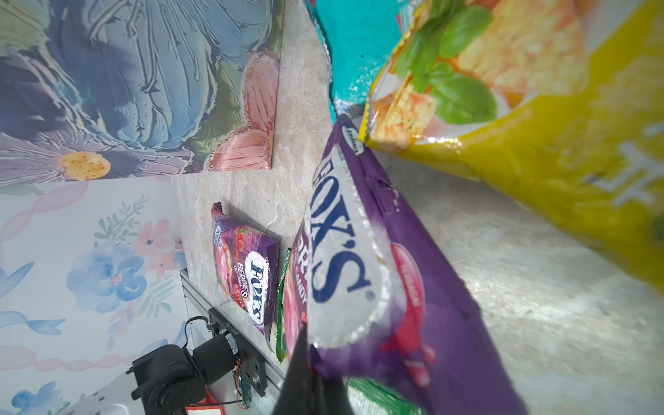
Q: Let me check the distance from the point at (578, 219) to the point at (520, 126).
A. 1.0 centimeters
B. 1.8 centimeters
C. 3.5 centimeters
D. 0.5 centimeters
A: C
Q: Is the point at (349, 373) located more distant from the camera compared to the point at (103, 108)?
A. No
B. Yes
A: A
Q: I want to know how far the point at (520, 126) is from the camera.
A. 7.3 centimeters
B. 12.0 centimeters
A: A
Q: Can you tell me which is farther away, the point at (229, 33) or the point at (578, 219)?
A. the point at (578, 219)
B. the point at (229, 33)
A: B
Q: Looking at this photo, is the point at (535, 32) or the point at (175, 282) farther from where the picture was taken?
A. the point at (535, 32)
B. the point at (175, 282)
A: B
